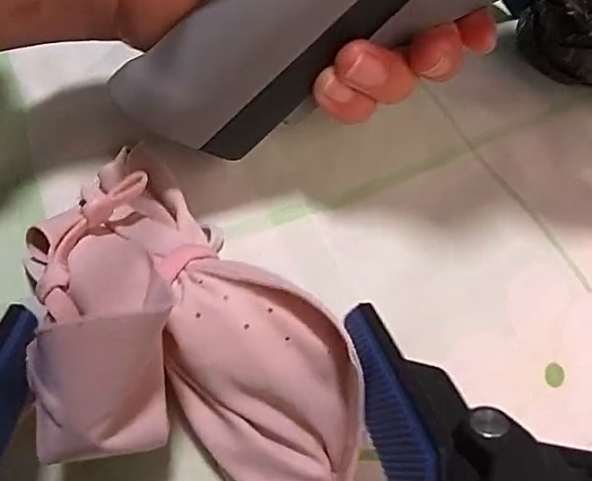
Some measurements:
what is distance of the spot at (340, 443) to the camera approximately 119 millimeters
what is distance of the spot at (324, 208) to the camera approximately 168 millimeters
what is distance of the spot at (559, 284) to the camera approximately 165 millimeters
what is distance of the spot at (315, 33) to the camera approximately 125 millimeters
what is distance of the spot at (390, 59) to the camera approximately 139 millimeters
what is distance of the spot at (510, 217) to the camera approximately 177 millimeters
